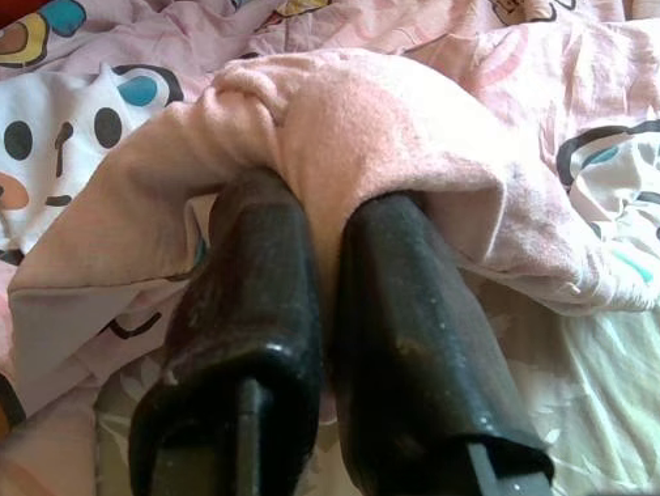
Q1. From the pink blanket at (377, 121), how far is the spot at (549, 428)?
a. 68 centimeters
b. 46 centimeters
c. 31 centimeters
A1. c.

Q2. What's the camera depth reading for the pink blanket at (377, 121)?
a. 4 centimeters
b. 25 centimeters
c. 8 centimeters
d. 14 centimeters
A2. c.

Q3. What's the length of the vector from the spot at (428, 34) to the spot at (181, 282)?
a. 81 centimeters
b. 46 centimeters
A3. b.

